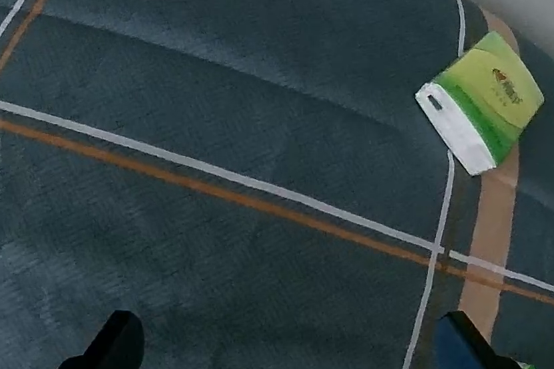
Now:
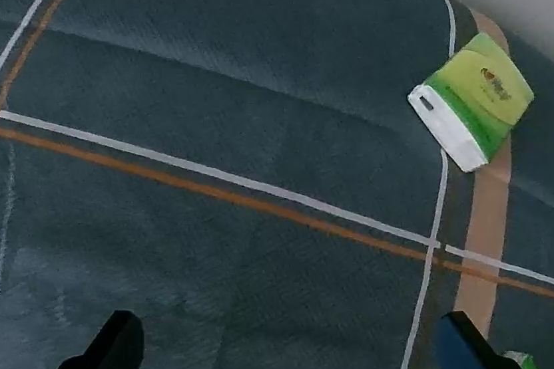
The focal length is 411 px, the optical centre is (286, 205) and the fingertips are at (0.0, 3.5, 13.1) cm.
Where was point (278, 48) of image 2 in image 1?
[285, 42]
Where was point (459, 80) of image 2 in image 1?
[470, 80]
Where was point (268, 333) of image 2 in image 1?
[268, 335]
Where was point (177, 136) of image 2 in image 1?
[178, 131]
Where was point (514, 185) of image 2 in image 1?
[520, 190]
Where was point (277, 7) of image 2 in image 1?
out of view
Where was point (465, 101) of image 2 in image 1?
[476, 102]
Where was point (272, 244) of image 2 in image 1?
[273, 245]
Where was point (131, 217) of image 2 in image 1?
[127, 215]
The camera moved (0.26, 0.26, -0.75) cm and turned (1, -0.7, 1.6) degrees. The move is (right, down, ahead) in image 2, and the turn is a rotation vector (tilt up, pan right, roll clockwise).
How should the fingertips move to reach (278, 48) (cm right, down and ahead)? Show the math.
Same point in image 1: (285, 42)
Lens distortion: small
Without the rotation = (285, 42) rotated by (-1, 0.7, -1.6) degrees = (286, 50)
Shift in x = 286 - 278 = 8 px, too small to triangulate
Estimated depth: about 17.1 cm
Right of the camera: about -0.3 cm
Down from the camera: about -6.9 cm
From the fingertips = (right, down, depth) - fingertips = (-0.3, -6.9, 17.1) - (0.0, 3.5, 13.1) = (-0.3, -10.4, 4.0) cm
If I closed now, would that point be between the fingertips? no
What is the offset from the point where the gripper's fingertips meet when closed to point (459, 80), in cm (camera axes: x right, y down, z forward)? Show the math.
Same point in image 1: (470, 80)
Lens distortion: too large to triangulate
Estimated depth: about 17.2 cm
Right of the camera: about 8.0 cm
Down from the camera: about -5.8 cm
From the fingertips = (right, down, depth) - fingertips = (8.0, -5.8, 17.2) - (0.0, 3.5, 13.1) = (8.0, -9.3, 4.1) cm
If I closed now, would that point be between the fingertips? no
